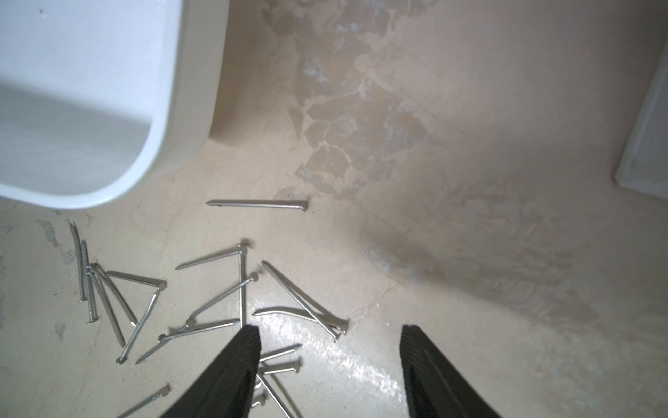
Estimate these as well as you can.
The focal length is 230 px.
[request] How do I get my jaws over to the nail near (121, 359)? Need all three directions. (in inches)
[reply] 7.4 left, 4.7 down, 2.6 forward
